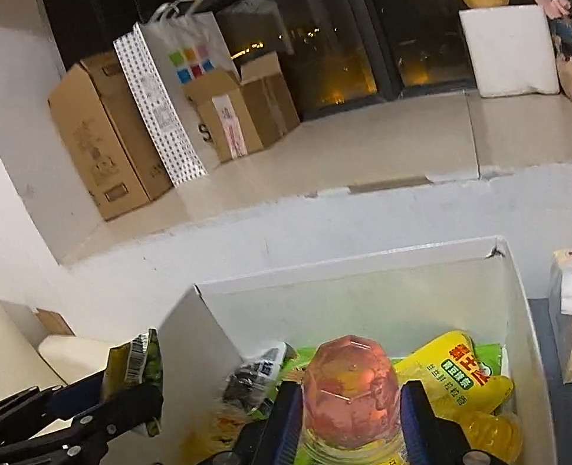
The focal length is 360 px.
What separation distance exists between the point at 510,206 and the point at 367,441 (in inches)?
12.05

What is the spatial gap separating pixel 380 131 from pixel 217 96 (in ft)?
1.223

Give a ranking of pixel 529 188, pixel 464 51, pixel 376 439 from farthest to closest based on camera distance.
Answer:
1. pixel 464 51
2. pixel 529 188
3. pixel 376 439

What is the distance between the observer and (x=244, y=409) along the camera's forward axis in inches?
11.62

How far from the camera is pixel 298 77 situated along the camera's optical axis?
0.912 meters

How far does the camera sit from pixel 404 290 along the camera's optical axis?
270mm

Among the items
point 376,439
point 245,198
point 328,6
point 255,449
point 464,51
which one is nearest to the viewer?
point 255,449

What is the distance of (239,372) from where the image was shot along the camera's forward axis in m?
0.342

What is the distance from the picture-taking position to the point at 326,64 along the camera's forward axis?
86.2cm

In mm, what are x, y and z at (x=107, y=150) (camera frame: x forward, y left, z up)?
(774, 426, 206)

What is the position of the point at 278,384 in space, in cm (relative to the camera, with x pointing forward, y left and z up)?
(30.2, 0.9, -13.3)

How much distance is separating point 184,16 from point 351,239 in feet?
2.460

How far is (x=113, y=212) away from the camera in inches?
34.64

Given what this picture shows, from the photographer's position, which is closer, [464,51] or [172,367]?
[172,367]

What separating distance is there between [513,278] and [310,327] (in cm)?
18.6

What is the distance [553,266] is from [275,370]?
0.894 feet

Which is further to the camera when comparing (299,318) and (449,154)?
(449,154)

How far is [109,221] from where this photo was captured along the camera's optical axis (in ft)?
2.955

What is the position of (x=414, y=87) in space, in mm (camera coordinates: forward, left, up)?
(799, -294, 367)

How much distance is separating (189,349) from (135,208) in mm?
607

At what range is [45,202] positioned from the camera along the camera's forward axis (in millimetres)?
772

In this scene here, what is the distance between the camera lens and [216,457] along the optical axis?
7.4 cm

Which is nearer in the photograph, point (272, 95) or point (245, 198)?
point (245, 198)
